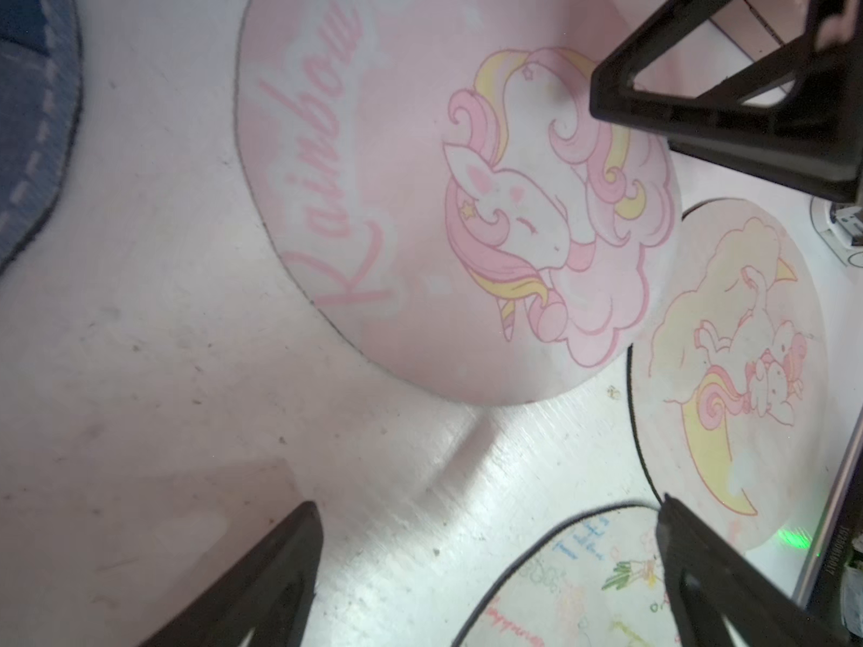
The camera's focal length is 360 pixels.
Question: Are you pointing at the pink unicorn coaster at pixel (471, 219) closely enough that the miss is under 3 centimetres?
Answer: no

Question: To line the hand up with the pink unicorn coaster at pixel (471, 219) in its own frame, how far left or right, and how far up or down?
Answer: left 0.5 centimetres / up 5.8 centimetres

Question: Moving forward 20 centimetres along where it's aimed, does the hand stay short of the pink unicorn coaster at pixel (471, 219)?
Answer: no

